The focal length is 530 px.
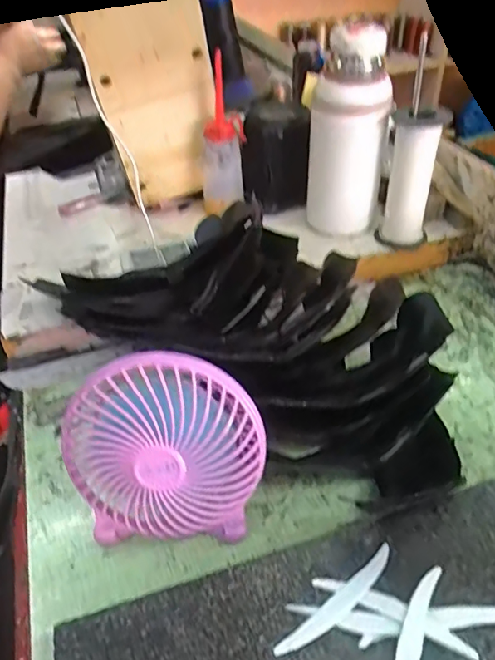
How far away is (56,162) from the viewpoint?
878mm

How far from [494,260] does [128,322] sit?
420 mm

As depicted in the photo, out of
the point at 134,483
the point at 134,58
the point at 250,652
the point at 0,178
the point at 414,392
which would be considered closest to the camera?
the point at 250,652

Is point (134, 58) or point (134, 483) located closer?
point (134, 483)

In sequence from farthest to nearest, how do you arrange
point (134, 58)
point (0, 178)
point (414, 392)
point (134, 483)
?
point (0, 178), point (134, 58), point (414, 392), point (134, 483)

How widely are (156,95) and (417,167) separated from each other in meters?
0.311

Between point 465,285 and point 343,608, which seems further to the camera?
point 465,285

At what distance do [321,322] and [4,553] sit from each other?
327mm

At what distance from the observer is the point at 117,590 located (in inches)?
13.88

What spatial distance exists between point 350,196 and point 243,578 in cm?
43.8

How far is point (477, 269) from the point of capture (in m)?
0.615

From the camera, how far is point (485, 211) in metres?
0.599

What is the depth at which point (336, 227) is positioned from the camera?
2.104ft

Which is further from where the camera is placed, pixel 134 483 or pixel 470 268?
pixel 470 268

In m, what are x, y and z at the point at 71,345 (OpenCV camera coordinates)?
(-0.176, 0.015, 0.526)

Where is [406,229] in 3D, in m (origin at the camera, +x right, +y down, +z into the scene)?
(0.180, -0.113, 0.593)

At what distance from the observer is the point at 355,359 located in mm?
478

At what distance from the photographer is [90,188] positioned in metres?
0.754

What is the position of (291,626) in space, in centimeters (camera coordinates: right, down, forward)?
(2.5, 17.1, 30.3)

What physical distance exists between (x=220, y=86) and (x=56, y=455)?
17.39 inches

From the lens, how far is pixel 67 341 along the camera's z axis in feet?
1.713

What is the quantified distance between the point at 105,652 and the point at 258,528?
0.128 m

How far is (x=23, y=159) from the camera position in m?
0.845
